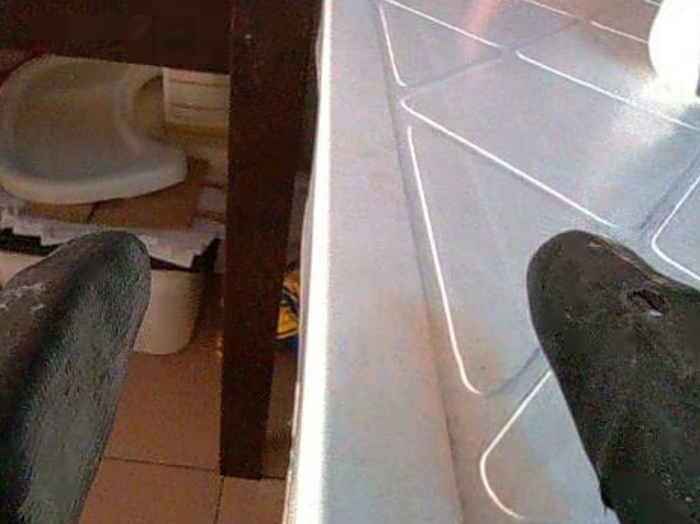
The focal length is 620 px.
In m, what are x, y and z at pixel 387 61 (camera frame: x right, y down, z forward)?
(0.017, -0.095, 0.284)

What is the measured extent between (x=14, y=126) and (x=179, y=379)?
0.475 metres

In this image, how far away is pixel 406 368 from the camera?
137 mm

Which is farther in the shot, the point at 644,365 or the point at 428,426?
the point at 428,426

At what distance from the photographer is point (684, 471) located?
69 millimetres

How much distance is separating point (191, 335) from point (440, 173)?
2.859ft

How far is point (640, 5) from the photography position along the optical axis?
0.449m

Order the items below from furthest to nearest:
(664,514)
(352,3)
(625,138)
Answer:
(352,3) → (625,138) → (664,514)

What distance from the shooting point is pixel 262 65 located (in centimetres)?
45.4

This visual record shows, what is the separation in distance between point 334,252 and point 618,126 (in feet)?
0.548

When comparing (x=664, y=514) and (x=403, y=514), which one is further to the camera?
(x=403, y=514)

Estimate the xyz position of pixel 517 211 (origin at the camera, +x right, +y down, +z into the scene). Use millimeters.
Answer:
(53, -16, 198)

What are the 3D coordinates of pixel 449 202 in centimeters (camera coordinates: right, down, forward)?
(3.1, -1.9, 19.5)

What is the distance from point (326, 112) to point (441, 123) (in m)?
0.045

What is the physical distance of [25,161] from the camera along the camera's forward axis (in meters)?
0.850

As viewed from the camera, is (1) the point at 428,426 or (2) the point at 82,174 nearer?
(1) the point at 428,426

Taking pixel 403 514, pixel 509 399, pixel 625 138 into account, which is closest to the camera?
pixel 403 514

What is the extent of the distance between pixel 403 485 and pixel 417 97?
7.10 inches

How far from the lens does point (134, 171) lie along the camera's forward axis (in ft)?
2.867

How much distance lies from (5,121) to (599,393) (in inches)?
40.34

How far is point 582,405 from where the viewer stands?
0.089 m

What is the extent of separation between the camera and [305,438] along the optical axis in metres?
0.126

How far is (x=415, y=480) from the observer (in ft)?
0.379
